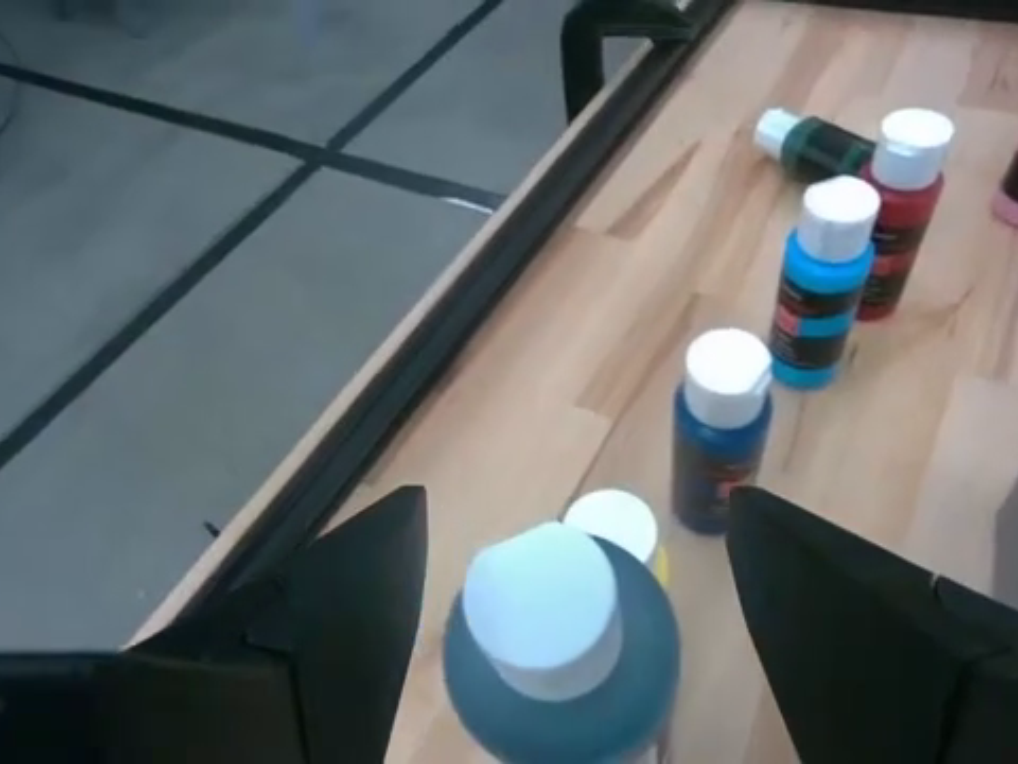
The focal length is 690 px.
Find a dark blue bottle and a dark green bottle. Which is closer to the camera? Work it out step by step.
Dark blue bottle: pixel (717, 431), depth ~ 23.1 cm
Dark green bottle: pixel (815, 147), depth ~ 38.2 cm
Comparison: 23.1 < 38.2
Closer to the camera: dark blue bottle
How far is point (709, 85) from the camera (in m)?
0.487
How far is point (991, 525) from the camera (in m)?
0.276
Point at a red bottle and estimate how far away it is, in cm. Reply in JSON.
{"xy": [902, 187], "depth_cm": 28.3}
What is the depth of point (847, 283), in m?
0.271
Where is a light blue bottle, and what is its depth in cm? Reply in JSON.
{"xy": [826, 285], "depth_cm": 27.2}
